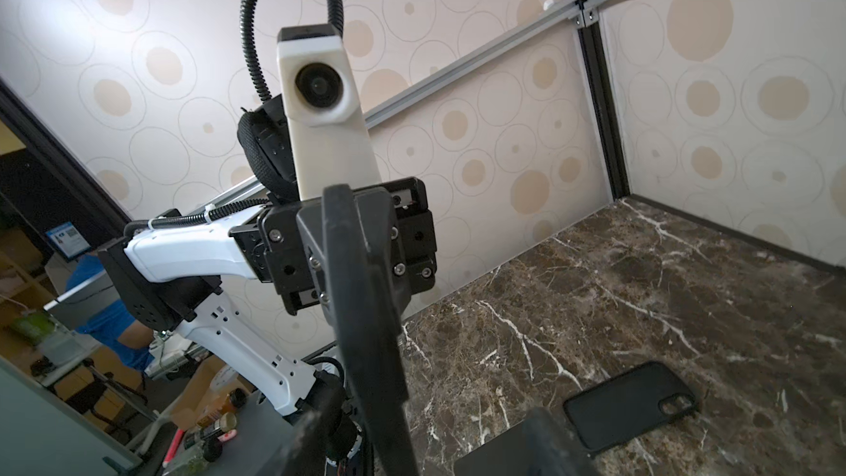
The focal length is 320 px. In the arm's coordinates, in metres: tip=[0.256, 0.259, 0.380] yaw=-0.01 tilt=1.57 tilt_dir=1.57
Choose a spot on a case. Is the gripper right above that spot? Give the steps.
Case: at (626, 407)
Spot straight below the gripper: (422, 426)
Gap right in the picture ≈ 0.128 m
Gap up in the picture ≈ 0.219 m
Picture right, in the arm's axes = (cos(yaw), sin(yaw)) = (cos(-0.01), sin(-0.01)) = (1.000, -0.010)
Picture up, in the arm's axes = (-sin(yaw), cos(yaw)) = (0.010, 1.000)
Move = gap right * picture right + gap up * picture up = 0.128 * (1.000, -0.010) + 0.219 * (0.010, 1.000) = (0.130, 0.218) m
New position = tip + move = (0.256, 0.259) + (0.130, 0.218) = (0.386, 0.477) m
Length of the move = sqrt(0.130^2 + 0.218^2) = 0.254 m
Lined up (within 0.02 m)? 0.254 >= 0.02, so no
